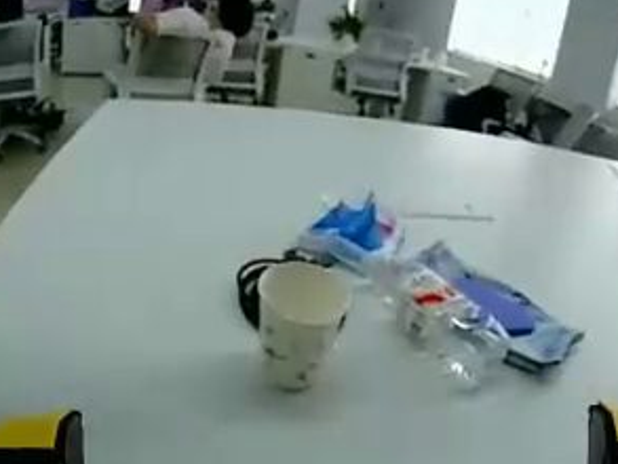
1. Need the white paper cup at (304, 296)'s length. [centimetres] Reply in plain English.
It comes to about 9.7 cm.
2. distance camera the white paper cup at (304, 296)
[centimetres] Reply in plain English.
Around 33.9 cm.
